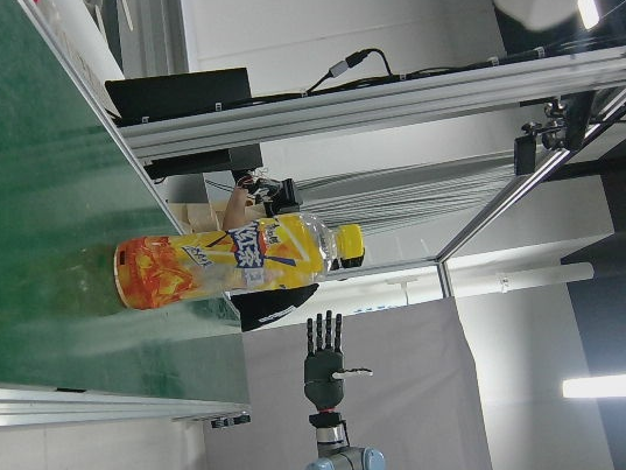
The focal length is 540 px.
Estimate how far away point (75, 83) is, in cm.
43.4
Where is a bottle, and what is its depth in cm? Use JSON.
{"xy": [288, 251], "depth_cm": 46.0}
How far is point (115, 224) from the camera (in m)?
0.494
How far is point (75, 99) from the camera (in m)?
0.430
